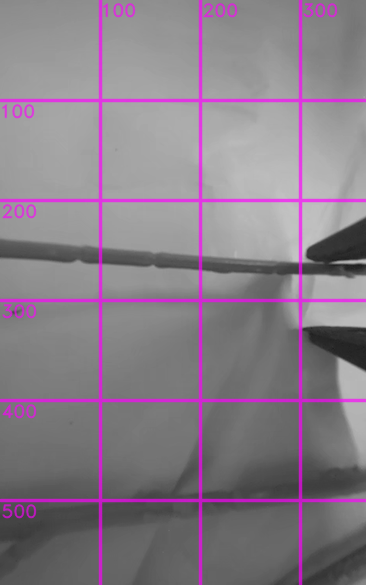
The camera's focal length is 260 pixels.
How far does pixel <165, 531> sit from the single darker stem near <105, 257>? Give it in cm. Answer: 7.5 centimetres
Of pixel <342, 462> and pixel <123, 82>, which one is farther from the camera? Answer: pixel <123, 82>
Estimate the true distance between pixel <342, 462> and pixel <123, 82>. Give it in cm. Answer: 16.3 centimetres
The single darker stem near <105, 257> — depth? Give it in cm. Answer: 8.5 centimetres
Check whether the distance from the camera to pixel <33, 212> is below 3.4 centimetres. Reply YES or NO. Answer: NO
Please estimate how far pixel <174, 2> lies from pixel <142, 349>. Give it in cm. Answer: 19.4 centimetres
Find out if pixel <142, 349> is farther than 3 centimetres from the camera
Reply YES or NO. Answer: YES
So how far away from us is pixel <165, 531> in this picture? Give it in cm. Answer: 6.1 centimetres
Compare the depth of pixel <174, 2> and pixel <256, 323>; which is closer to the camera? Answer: pixel <256, 323>
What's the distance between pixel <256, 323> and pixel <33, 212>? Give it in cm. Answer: 7.7 centimetres
